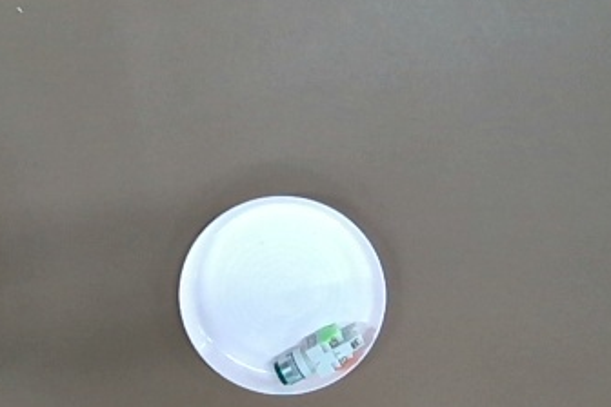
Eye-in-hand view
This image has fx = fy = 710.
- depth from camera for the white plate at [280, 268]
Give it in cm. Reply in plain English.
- 63.8 cm from the camera.
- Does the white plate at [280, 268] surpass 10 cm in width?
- Yes
